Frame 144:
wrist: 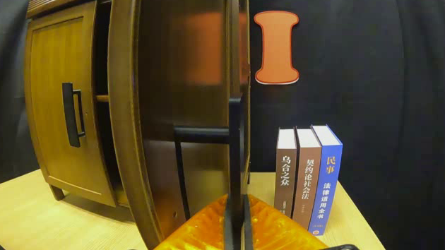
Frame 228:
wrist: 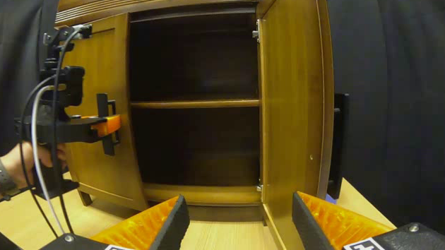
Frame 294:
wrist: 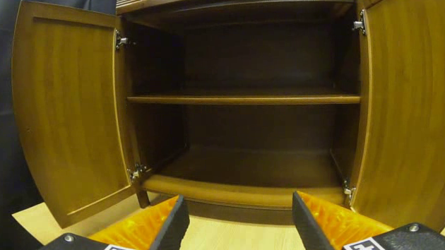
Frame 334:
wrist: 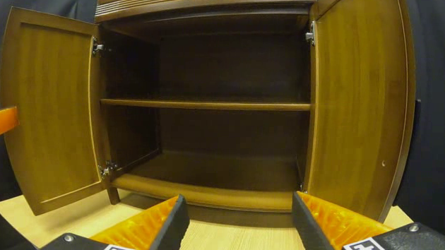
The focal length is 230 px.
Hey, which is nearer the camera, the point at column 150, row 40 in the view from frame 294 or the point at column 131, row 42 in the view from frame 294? point at column 131, row 42 in the view from frame 294
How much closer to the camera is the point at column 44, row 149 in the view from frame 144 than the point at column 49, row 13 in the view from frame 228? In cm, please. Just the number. 44.9
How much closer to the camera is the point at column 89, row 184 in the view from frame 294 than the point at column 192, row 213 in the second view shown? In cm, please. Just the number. 20.1
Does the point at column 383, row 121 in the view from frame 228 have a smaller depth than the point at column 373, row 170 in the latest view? no
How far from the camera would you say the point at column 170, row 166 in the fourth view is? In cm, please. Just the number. 80.6
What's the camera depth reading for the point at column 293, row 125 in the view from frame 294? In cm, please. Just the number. 82.8
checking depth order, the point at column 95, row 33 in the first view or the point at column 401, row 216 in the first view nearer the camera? point at column 95, row 33 in the first view
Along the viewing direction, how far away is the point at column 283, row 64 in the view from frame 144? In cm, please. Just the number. 77.7
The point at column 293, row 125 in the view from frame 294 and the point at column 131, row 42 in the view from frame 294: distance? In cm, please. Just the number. 64.2
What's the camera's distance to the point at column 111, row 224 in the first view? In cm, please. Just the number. 51.4
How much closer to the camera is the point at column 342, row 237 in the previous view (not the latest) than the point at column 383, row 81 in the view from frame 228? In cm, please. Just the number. 78.6
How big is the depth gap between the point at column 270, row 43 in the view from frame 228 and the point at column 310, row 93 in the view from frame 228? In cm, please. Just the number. 15.0
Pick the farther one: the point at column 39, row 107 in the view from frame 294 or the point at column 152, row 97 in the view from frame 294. point at column 152, row 97 in the view from frame 294
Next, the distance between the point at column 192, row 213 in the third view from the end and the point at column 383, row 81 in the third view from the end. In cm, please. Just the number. 104.2
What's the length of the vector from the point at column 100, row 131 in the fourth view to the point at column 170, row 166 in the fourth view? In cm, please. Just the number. 30.5
